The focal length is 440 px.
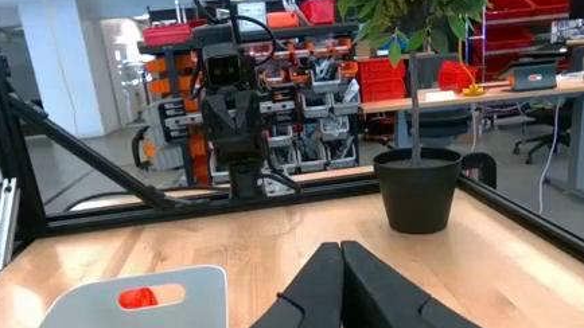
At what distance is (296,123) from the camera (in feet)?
7.96

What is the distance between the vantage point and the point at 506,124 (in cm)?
422.4

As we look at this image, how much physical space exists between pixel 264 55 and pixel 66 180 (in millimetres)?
2158

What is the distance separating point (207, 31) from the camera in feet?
2.00

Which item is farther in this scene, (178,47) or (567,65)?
(567,65)

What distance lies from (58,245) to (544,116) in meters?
3.70

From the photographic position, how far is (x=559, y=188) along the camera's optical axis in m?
2.91

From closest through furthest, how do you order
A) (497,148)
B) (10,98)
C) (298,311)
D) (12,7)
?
(298,311) → (10,98) → (497,148) → (12,7)

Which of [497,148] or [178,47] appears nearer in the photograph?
[178,47]

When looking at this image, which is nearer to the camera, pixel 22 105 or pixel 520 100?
pixel 22 105

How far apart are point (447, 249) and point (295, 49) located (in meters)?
2.03

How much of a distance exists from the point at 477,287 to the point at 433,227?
0.14 m

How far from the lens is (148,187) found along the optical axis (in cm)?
73.6

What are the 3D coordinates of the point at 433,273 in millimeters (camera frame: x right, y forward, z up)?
(160, 482, -123)

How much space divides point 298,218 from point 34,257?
15.82 inches

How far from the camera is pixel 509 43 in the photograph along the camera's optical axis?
3.98m

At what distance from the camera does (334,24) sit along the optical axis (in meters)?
2.36

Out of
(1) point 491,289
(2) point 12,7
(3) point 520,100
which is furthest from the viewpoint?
(2) point 12,7

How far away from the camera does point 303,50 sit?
240.0 centimetres

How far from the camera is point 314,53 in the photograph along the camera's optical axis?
2.38 m

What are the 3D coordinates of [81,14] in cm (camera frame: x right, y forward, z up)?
(-236.2, 495.3, 167.9)

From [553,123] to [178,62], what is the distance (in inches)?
105.98

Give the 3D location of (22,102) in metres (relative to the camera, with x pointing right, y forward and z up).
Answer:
(-0.415, 0.673, 0.094)
